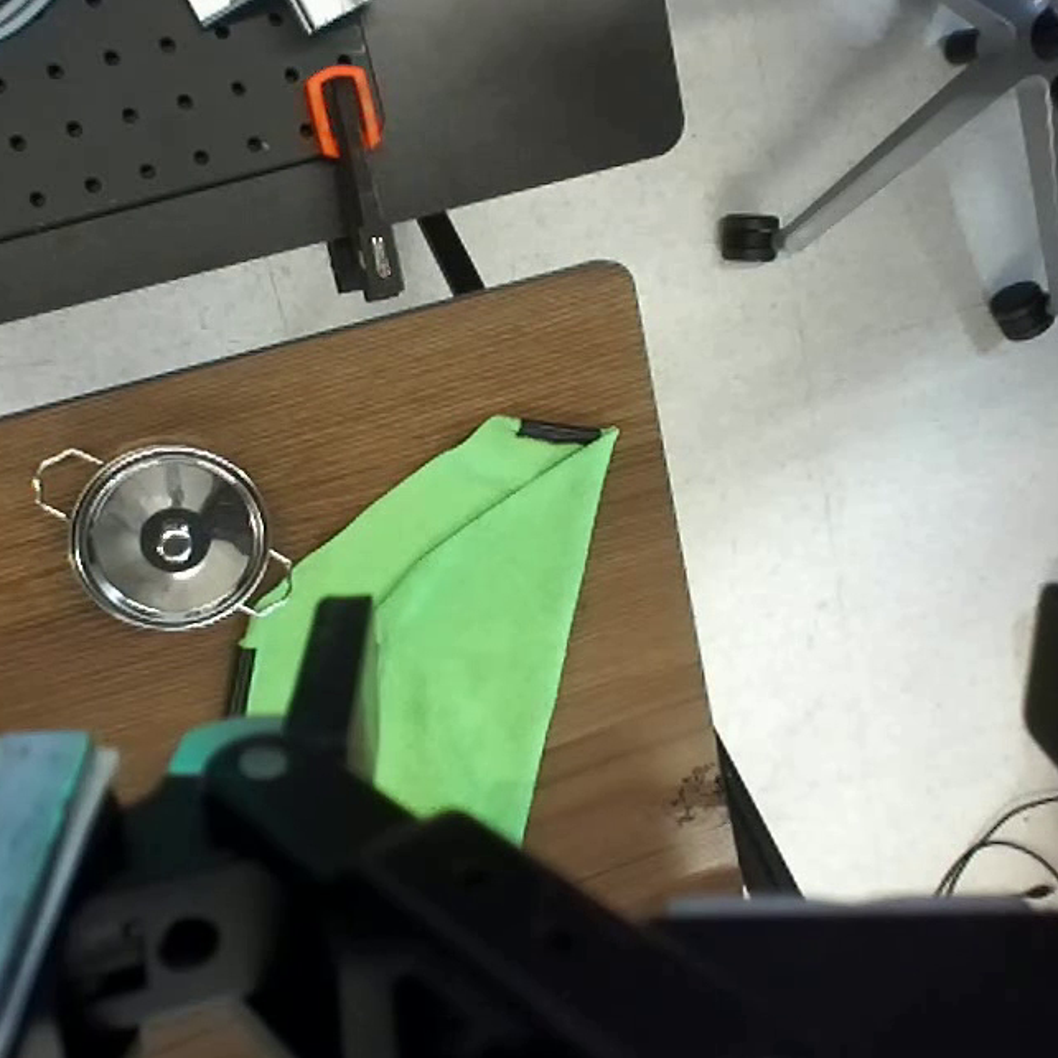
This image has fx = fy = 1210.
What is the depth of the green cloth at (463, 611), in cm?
69.9
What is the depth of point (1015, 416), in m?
1.526
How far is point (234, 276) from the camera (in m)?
1.251
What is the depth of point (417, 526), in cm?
68.7
